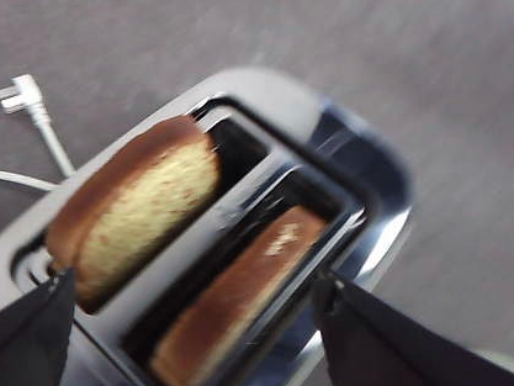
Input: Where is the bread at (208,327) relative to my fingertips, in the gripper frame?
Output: right 0.6 cm, down 8.2 cm, forward 9.8 cm
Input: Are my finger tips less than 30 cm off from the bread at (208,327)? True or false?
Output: true
